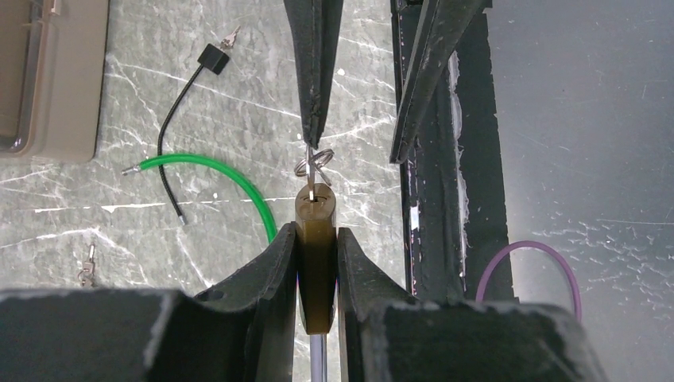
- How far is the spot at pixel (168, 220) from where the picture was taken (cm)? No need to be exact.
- 48 cm
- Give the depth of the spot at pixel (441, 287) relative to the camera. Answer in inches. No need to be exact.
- 17 in
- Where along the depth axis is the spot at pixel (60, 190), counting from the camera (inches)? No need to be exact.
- 20 in
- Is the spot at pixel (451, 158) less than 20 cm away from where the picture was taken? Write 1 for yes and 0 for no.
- 0
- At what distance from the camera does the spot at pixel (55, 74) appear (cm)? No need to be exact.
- 43 cm
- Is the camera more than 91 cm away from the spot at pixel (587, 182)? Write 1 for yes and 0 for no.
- 0
